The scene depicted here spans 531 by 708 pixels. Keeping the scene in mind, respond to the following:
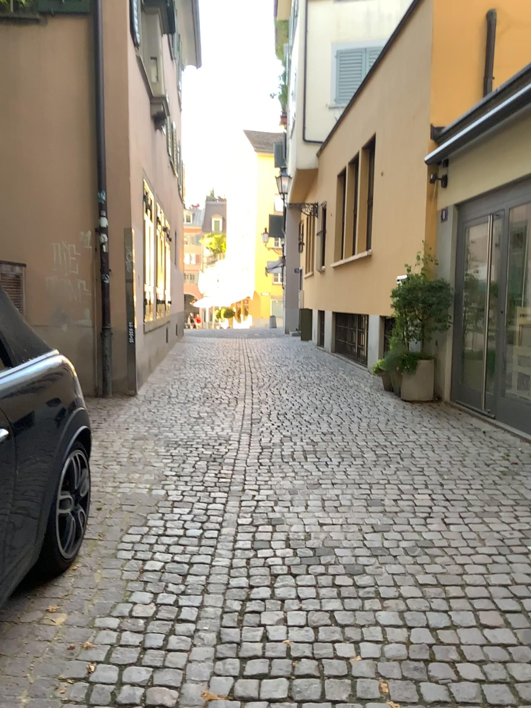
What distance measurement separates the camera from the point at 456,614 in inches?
93.3

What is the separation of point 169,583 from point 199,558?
28 cm

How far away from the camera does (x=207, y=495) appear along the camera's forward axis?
3.87 meters

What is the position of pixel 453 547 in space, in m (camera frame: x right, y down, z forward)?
(0.96, 1.02, 2.98)

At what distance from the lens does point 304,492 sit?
154 inches

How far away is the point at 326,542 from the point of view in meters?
3.10

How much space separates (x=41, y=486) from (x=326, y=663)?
123 centimetres

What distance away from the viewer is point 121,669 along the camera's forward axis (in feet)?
6.76

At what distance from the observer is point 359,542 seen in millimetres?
3084

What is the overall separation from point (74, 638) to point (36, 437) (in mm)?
775

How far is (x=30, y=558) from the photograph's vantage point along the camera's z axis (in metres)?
2.12

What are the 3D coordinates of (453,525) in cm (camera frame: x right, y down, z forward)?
(105, 100, 327)

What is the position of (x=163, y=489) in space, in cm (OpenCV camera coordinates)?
(-68, 96, 394)

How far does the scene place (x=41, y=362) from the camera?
7.70 feet

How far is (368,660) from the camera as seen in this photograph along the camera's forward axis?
6.91 feet

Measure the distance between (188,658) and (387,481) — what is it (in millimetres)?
2270
